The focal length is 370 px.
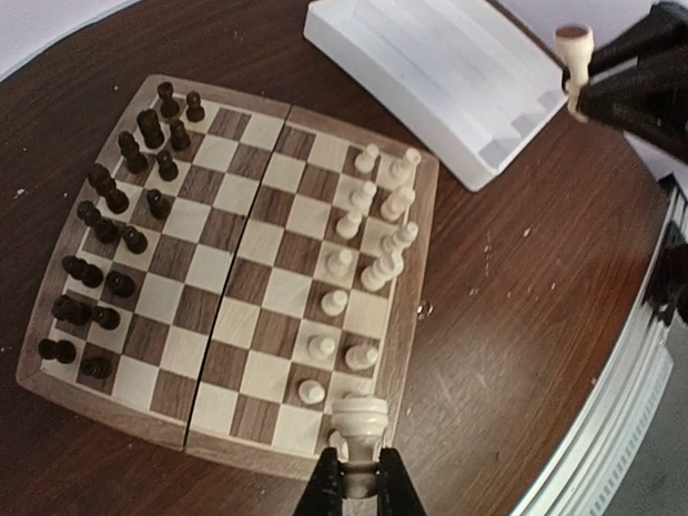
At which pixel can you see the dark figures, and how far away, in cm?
(125,206), 24.9 cm

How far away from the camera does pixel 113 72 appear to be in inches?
12.19

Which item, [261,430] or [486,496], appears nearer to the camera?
[261,430]

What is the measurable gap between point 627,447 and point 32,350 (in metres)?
0.60

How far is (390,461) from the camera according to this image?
0.267ft

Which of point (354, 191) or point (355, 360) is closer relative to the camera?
point (355, 360)

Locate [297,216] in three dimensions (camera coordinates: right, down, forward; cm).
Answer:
(-3.5, -3.1, 28.1)

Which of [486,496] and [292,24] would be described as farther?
[292,24]

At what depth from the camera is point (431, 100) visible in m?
0.38

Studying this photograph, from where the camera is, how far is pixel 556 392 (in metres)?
0.32

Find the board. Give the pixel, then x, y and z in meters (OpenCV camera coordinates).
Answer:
(418, 272), at (0.059, 0.011, 0.292)

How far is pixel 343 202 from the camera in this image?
29.4 centimetres

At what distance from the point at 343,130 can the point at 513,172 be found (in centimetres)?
20.4

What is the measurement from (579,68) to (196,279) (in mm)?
259

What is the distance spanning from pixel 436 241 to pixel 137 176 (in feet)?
0.86

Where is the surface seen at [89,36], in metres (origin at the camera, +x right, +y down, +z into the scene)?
(-0.300, -0.262, 0.317)

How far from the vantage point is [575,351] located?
0.34 meters

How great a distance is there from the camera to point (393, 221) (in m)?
0.30

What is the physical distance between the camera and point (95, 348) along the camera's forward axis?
218 millimetres
